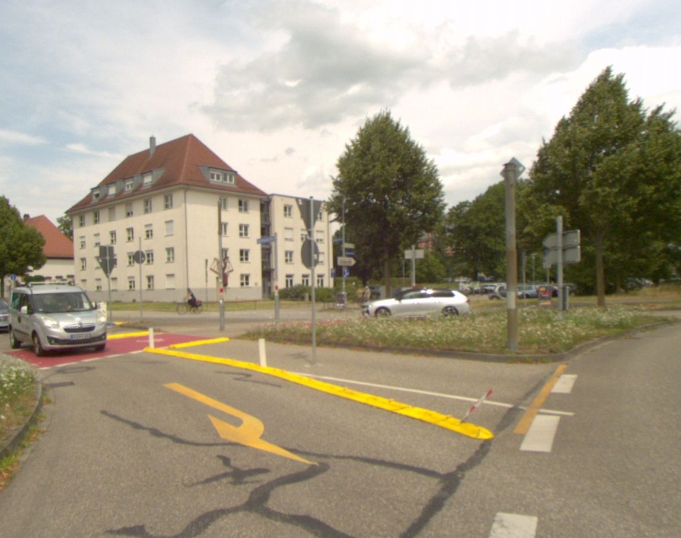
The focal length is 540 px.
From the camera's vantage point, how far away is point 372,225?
3417 centimetres

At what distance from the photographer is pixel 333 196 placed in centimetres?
3406

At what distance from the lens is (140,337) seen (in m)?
18.1

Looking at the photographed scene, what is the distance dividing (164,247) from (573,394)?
5087 cm

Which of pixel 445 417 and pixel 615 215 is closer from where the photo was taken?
pixel 445 417

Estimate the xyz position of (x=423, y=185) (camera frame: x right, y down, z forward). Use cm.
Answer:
(441, -471, 3200)

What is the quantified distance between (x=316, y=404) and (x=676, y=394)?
209 inches

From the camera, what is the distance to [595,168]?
28.1m

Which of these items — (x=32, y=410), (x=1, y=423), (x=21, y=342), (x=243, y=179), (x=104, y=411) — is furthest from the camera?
(x=243, y=179)

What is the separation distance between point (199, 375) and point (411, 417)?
4.81 m

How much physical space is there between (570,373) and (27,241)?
53.4 metres

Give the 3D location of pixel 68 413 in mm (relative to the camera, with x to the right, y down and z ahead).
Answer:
(-3997, 2101, 7318)

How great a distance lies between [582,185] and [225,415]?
2563cm

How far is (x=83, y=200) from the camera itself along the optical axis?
6637 cm

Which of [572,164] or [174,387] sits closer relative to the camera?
[174,387]

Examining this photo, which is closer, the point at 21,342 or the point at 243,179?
the point at 21,342

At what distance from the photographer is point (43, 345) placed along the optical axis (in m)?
12.4

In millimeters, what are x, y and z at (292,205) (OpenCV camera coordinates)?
(-6253, -7468, 64586)

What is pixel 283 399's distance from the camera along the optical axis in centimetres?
788

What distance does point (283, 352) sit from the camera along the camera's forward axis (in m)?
13.3

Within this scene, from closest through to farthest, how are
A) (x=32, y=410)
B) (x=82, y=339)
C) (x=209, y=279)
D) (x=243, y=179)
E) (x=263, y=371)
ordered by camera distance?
(x=32, y=410) < (x=263, y=371) < (x=82, y=339) < (x=209, y=279) < (x=243, y=179)

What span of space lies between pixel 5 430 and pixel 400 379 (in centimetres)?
655

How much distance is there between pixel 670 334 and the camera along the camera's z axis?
18172 millimetres
